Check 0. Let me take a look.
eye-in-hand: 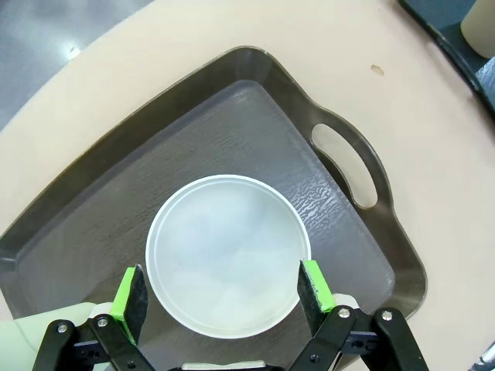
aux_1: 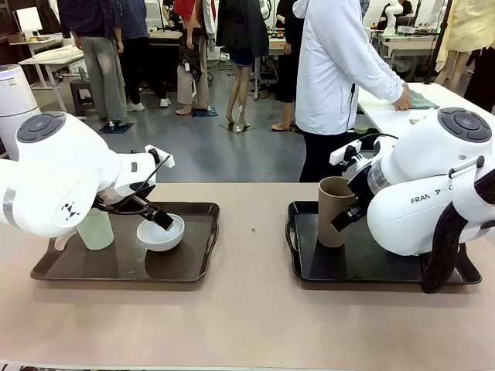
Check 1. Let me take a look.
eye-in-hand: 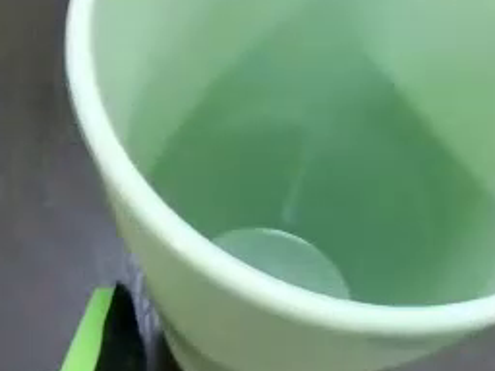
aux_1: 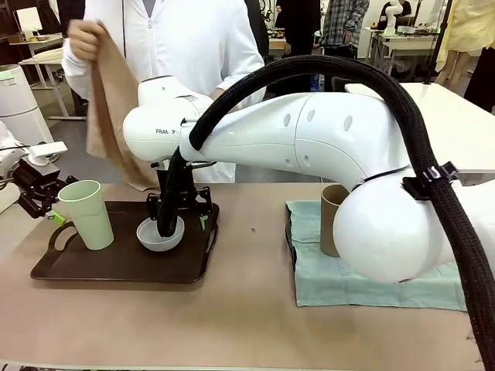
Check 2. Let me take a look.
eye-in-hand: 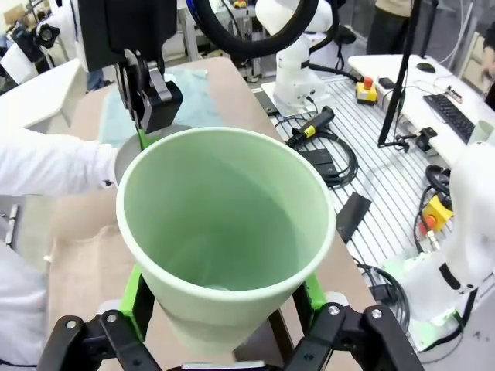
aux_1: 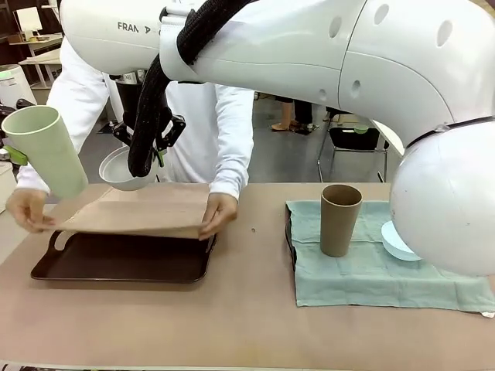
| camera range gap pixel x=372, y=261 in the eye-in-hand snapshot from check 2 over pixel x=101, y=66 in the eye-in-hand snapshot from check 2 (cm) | 41.7 |
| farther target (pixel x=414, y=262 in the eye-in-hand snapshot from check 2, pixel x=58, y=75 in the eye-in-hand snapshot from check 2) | pixel x=58, y=75 in the eye-in-hand snapshot from check 2 |
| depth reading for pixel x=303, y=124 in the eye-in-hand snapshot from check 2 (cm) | 93.7 |
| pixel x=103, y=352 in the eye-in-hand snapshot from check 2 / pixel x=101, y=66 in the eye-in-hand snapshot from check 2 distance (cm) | 19.7 |
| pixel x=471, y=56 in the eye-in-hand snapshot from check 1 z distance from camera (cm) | 12.4 |
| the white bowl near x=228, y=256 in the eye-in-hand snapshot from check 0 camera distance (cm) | 22.9 |
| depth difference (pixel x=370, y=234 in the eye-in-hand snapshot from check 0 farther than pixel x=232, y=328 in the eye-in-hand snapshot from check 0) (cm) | 4.9 |
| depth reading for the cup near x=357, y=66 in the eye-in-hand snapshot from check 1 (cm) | 14.2 |
